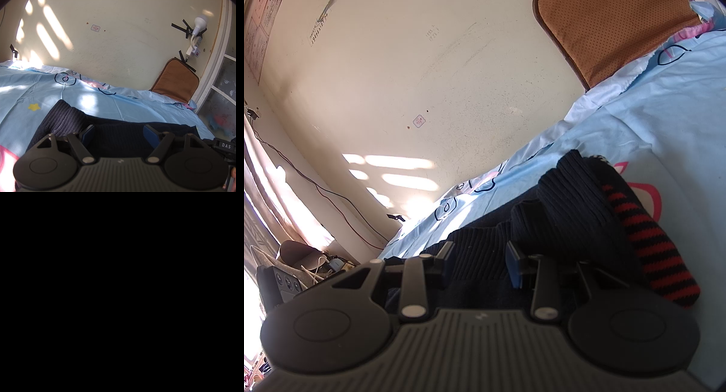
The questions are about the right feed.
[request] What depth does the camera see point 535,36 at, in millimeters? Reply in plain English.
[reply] Point 535,36 has a depth from the camera of 290 mm.
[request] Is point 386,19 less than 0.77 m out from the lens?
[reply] Yes.
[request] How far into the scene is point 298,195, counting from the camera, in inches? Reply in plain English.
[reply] The range from the camera to point 298,195 is 25.2 in.
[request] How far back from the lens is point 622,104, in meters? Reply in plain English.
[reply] In camera coordinates, point 622,104 has a depth of 0.248 m.
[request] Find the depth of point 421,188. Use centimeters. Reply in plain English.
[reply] The distance from the camera to point 421,188 is 56.7 cm.
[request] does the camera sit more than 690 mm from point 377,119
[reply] No.
